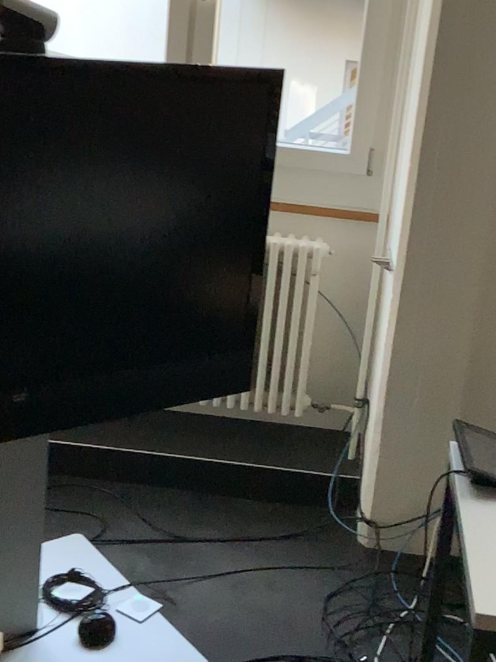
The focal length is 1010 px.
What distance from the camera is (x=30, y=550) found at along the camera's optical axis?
244cm

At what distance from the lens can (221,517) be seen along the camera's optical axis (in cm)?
316

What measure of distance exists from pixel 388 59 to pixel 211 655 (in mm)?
1797

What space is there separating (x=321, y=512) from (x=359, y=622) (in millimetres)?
541

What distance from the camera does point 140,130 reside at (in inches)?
87.8

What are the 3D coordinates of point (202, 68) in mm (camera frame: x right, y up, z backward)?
(-108, 612, -2336)

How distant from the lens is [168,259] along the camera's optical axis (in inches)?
93.9

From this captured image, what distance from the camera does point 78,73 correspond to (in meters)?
2.09

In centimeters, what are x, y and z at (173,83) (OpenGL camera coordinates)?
(-17, 56, -226)

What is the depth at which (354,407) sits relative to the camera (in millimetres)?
3487

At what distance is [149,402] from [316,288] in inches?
40.4

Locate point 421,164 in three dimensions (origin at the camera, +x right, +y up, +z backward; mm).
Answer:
(467, 447, -2683)

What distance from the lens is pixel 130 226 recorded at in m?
2.29

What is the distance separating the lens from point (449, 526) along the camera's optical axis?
7.16 feet

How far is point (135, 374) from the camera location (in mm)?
2430
